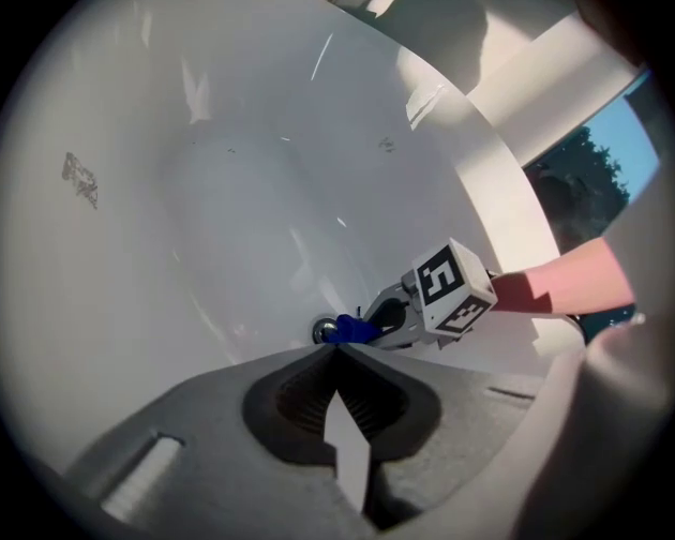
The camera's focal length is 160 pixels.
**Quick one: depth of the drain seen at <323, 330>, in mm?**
316 millimetres.

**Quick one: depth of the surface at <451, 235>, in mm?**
313 millimetres.

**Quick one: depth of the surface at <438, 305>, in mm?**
148 millimetres.

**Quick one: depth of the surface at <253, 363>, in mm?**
69 millimetres.

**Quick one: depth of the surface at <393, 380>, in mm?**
60 millimetres.

